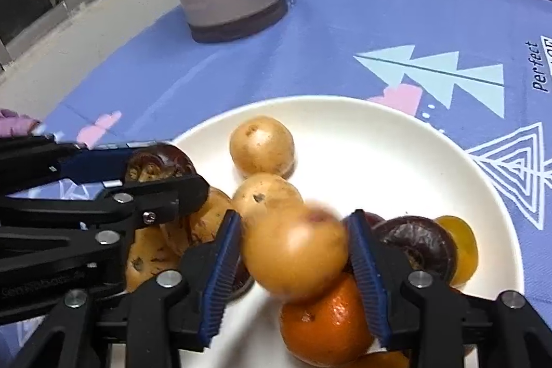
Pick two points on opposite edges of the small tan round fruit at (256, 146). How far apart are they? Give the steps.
Real size ≈ 4.4 cm
Edge pixels: (229, 147), (293, 145)
Apparent size = √((293 − 229)² + (147 − 145)²) = 64 px
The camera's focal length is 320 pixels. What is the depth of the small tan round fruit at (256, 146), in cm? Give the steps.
Depth = focal length × real size ÷ apparent size = 320 × 4.4 ÷ 64 = 22.0 cm
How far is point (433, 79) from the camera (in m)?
0.285
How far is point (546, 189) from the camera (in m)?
0.178
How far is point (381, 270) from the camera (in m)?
0.083
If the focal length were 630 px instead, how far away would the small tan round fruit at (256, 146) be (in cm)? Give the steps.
Depth = focal length × real size ÷ apparent size = 630 × 4.4 ÷ 64 = 43.3 cm
